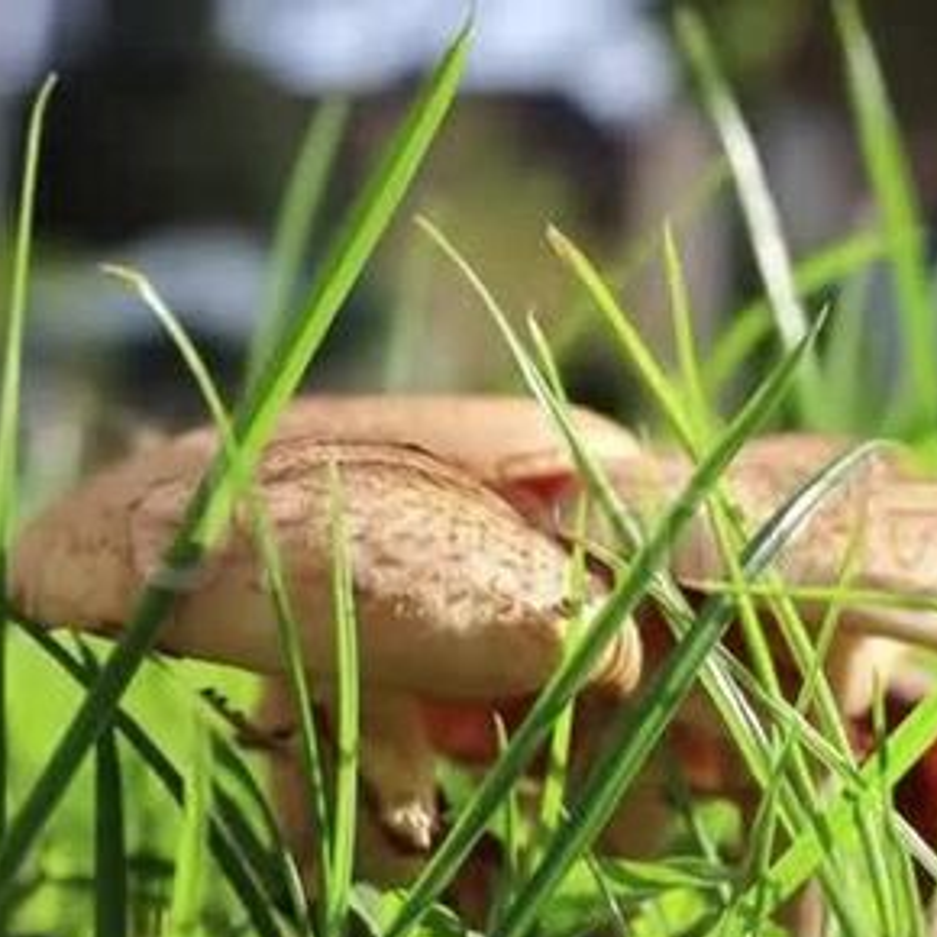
1. The green grass blade near 224,483 — depth, in cm?
Approximately 61.2 cm
2. how far away is the mushroom near 405,573 from the camera in this shot
Answer in cm.
Approximately 65.2 cm
3. is pixel 285,499 closer than 90 cm to the camera
Yes
4. Tell me the distance between the green grass blade near 224,483 and the mushroom near 405,573. Answer in cm.
Approximately 4.7 cm
5. Find the distance between pixel 715,777 and the camera. Answer in cm.
Approximately 75.7 cm
6. Estimate depth: pixel 903,563. Answer in cm.
Approximately 72.5 cm
7. What distance is pixel 922,789 from the camera at, in cm?
Approximately 79.1 cm
